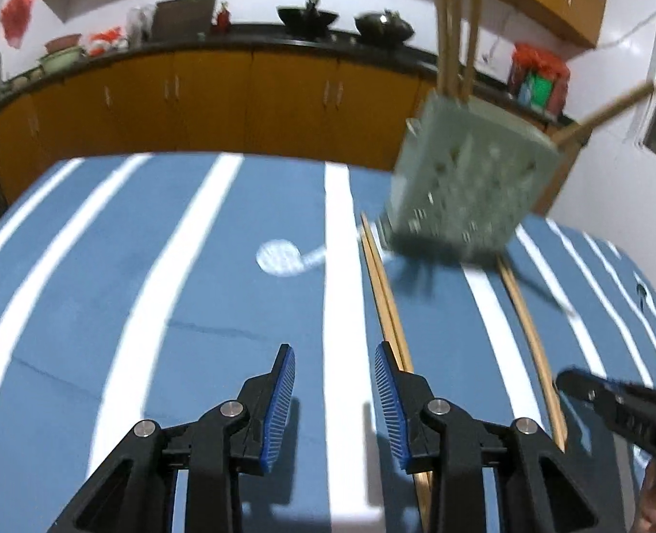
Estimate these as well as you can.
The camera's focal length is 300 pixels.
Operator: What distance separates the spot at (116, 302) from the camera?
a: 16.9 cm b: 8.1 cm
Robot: a: 16.9 cm
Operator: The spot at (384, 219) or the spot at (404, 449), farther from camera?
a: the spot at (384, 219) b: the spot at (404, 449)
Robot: a: the spot at (384, 219)
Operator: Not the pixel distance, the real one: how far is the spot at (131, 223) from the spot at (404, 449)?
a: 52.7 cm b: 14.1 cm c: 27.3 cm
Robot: c: 27.3 cm
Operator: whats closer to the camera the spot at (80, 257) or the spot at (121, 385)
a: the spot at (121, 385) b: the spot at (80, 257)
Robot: a: the spot at (121, 385)
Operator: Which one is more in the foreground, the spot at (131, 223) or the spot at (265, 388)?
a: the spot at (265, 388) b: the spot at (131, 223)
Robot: a: the spot at (265, 388)
